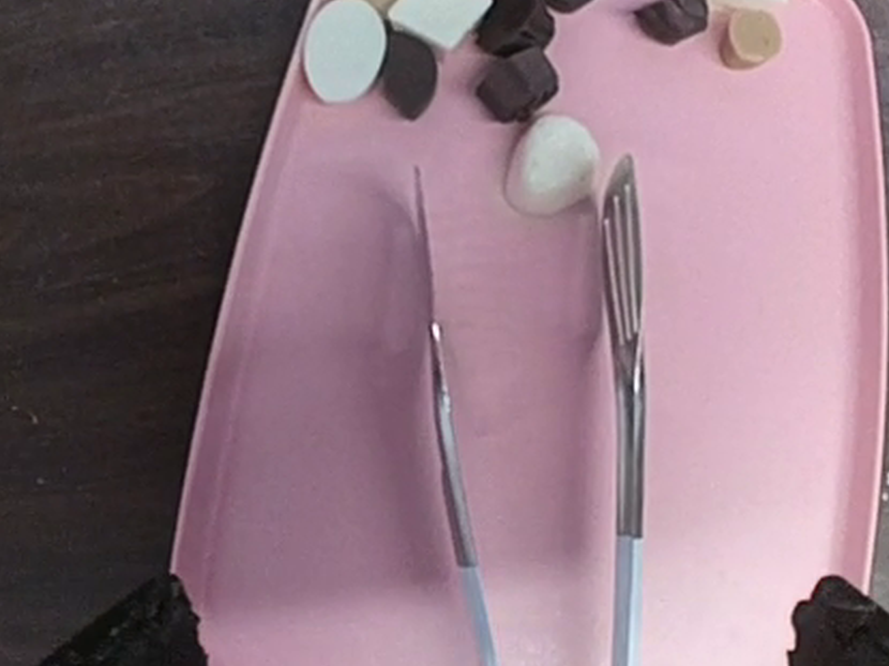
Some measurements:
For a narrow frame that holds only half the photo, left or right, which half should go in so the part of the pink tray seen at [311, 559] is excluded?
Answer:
Right.
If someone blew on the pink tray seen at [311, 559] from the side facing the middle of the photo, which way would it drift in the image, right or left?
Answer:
Left.
